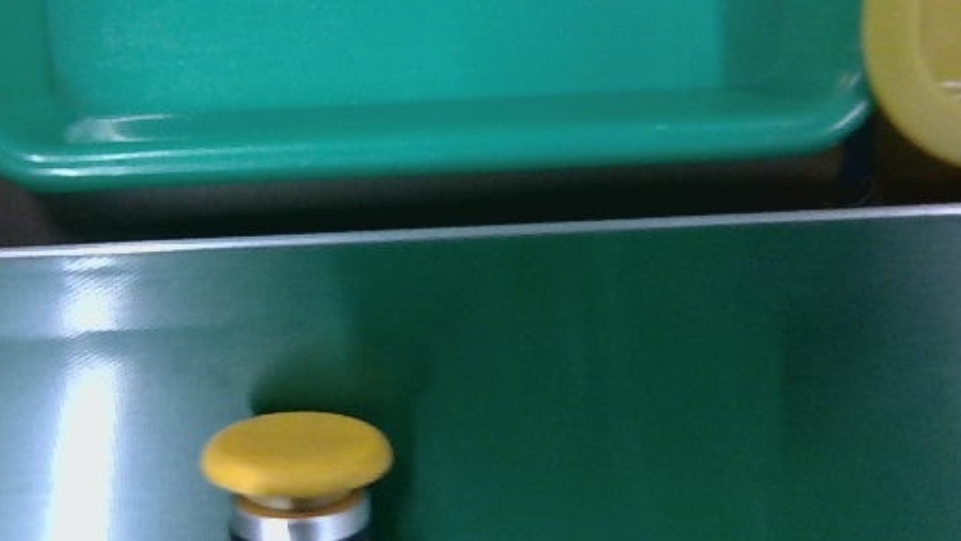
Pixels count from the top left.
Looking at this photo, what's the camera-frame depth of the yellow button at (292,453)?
172 mm

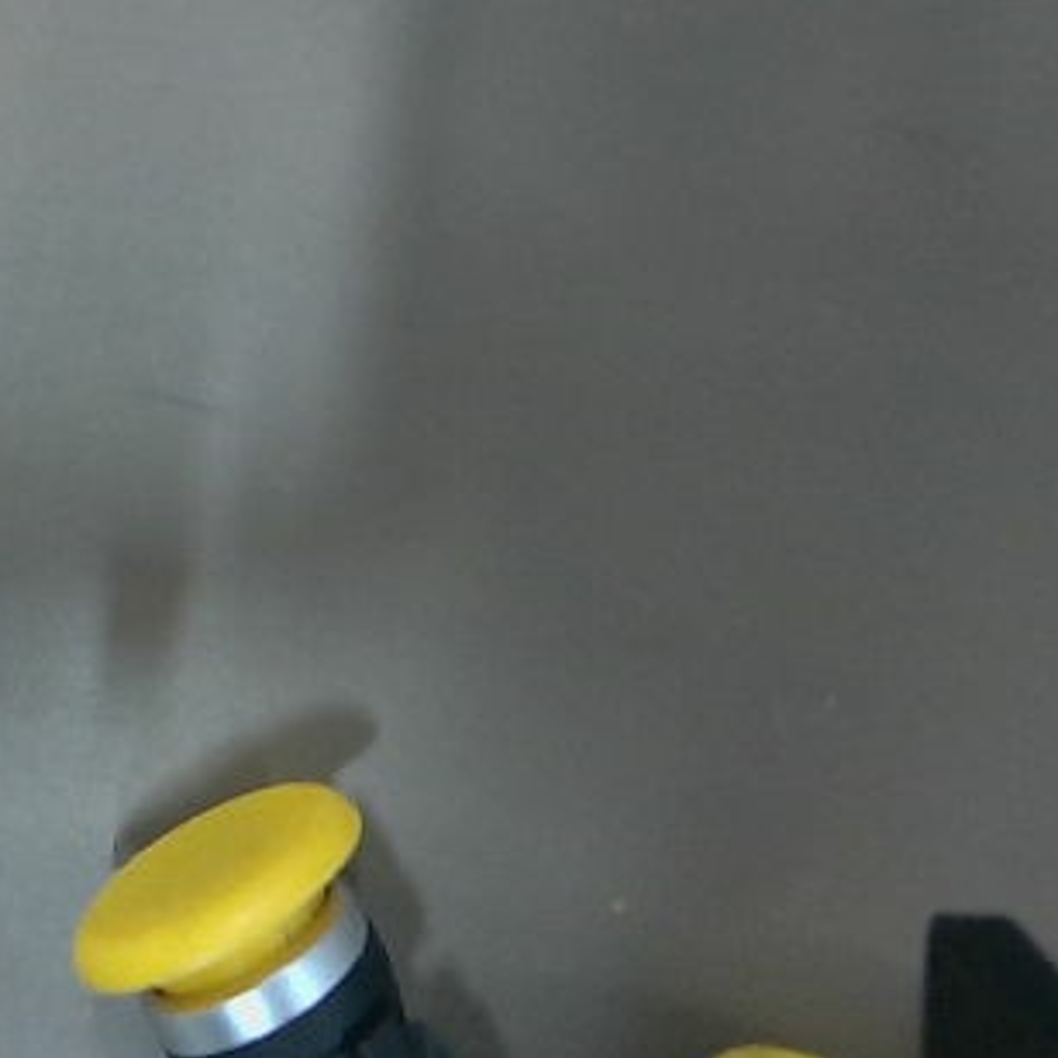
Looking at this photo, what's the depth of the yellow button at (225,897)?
185 mm

